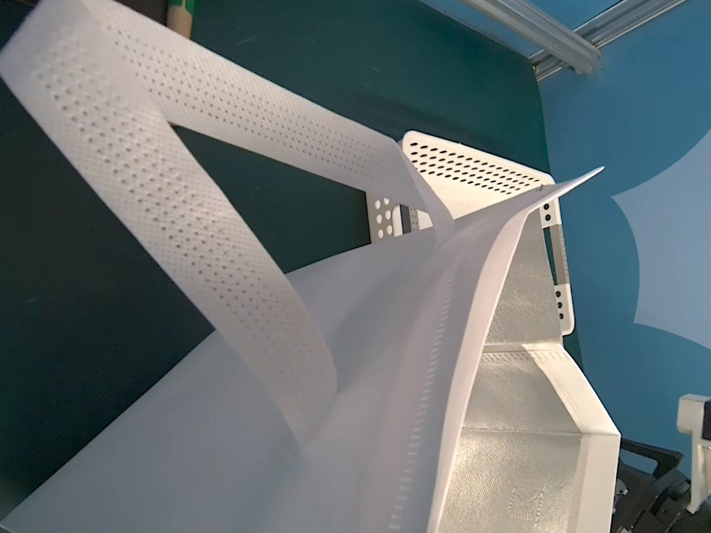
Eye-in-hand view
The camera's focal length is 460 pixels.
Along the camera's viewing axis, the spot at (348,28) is 51.4 cm out.
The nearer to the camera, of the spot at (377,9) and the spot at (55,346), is the spot at (55,346).
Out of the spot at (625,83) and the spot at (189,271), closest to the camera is the spot at (189,271).
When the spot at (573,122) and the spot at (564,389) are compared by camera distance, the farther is the spot at (573,122).
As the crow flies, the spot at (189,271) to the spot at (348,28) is 45.8 cm.
